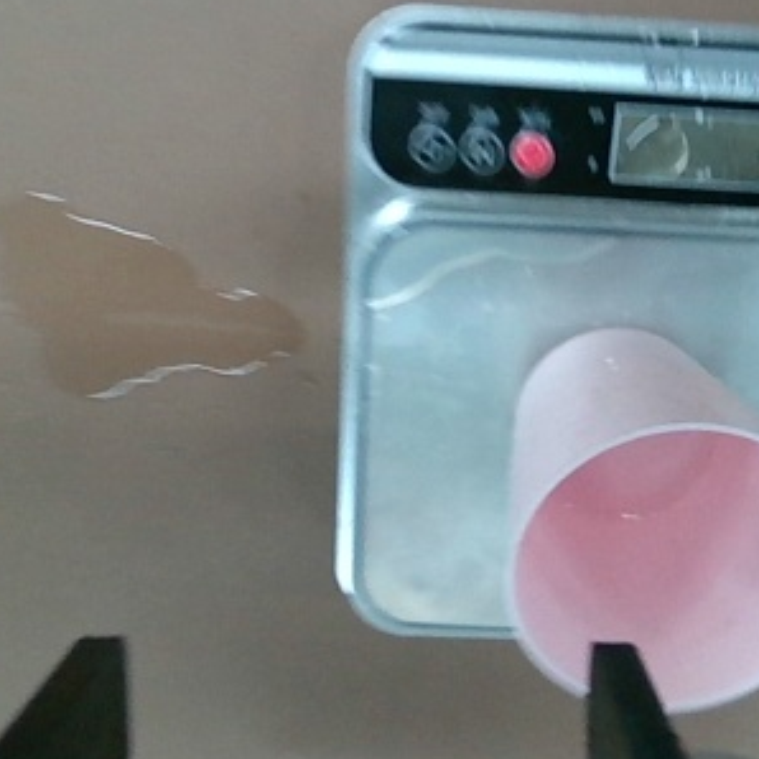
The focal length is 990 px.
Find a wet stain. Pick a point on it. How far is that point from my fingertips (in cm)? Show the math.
Where the fingertips would meet: at (358, 680), depth ≈ 16.4 cm
Wet stain: at (120, 309), depth ≈ 32.4 cm
Forward = object depth - fingertip depth = 32.4 - 16.4 = 16.0 cm
Right of the fingertips ≈ -8.8 cm
Down from the fingertips ≈ -6.1 cm
Straight-line distance = √(forward² + right² + down²) = √(16.0² + (-8.8)² + (-6.1)²) = 19.3 cm
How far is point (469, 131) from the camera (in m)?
0.282
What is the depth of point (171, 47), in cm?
29.4
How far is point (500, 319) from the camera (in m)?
0.291
